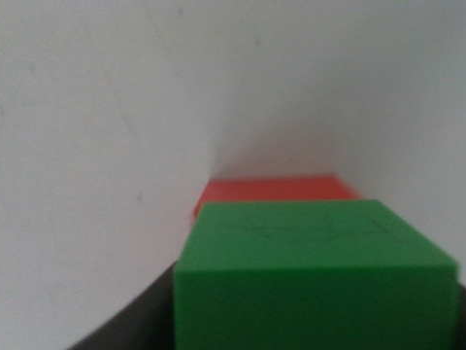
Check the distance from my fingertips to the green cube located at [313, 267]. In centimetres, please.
Estimated at 4 cm.
